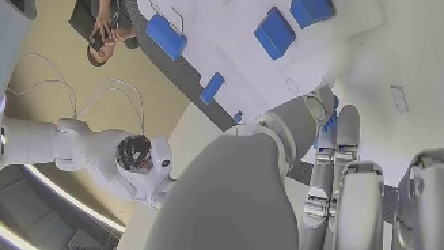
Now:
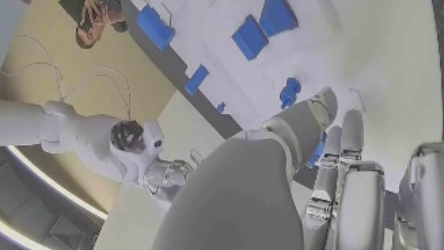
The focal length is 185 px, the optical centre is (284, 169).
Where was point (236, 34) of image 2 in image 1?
[259, 31]
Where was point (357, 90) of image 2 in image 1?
[401, 87]
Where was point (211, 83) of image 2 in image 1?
[227, 91]
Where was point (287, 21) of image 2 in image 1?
[322, 8]
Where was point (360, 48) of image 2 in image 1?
[406, 38]
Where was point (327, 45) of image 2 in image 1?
[367, 37]
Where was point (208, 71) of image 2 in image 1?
[224, 78]
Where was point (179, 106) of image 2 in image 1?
[194, 118]
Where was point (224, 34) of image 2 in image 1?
[243, 34]
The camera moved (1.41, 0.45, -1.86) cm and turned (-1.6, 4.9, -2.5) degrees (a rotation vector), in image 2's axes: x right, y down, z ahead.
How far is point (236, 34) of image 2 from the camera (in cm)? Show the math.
In image 1: (259, 31)
Lens distortion: too large to triangulate
Depth by eye: about 11.7 cm
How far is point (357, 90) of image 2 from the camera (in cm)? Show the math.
In image 1: (401, 87)
Lens distortion: too large to triangulate
Depth by eye: about 12.7 cm
